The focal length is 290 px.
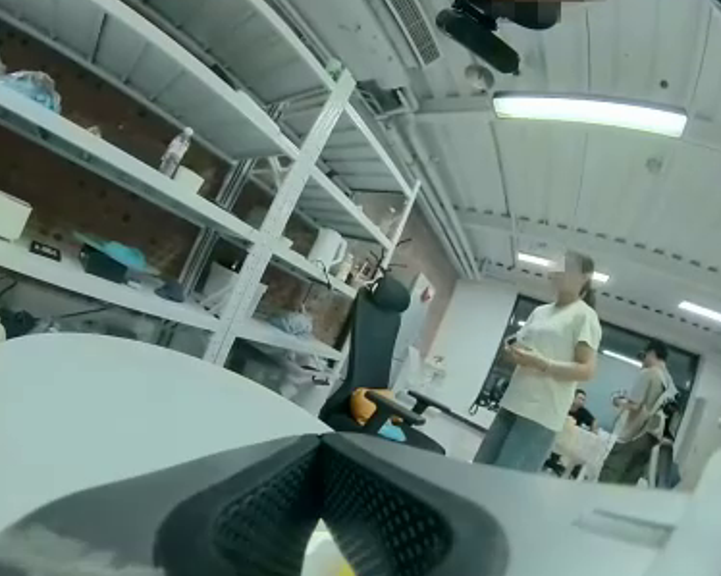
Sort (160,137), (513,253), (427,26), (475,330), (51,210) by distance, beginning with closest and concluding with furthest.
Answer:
1. (51,210)
2. (160,137)
3. (427,26)
4. (513,253)
5. (475,330)

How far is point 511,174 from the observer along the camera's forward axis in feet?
8.97

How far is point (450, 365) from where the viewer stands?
15.936 ft

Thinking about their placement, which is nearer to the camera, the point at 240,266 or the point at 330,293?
the point at 240,266

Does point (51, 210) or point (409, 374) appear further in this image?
point (409, 374)

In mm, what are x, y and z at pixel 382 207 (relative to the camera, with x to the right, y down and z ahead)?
(233, -808, 2881)

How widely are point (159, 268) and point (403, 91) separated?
6.908ft

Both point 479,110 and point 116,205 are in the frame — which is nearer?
point 116,205

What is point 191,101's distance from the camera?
97.4cm

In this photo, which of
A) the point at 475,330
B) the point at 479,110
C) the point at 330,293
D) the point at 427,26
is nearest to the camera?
the point at 427,26

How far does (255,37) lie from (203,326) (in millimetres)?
1322

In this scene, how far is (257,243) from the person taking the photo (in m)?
1.15

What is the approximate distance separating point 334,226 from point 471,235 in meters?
2.89

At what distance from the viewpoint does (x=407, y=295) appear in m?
1.55

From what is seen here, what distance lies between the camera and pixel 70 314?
35.31 inches

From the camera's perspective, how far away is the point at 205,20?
3.075 ft

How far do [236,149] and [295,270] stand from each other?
0.95 meters

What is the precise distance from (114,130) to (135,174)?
0.69 meters

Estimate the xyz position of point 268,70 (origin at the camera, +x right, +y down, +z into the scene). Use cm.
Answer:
(-43.0, -113.0, 123.4)

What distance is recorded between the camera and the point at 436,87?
2.09m

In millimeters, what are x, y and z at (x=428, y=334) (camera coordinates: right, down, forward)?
(1135, 760, 4817)

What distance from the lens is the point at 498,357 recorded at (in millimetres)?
4714

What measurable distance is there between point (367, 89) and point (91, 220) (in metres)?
2.15
